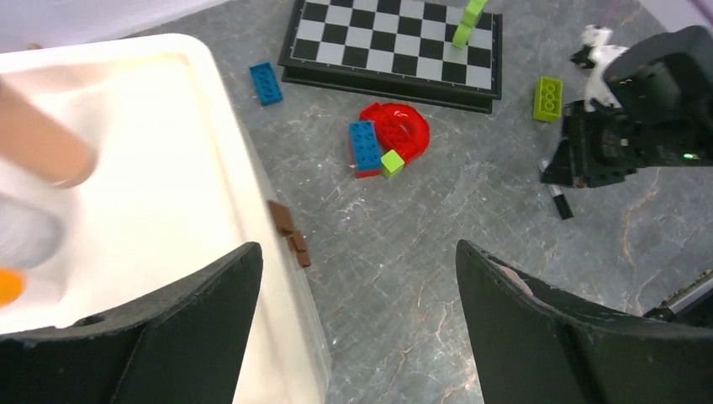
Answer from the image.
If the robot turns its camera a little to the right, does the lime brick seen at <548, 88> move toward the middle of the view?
Yes
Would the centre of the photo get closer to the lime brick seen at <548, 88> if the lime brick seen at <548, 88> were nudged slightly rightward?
No
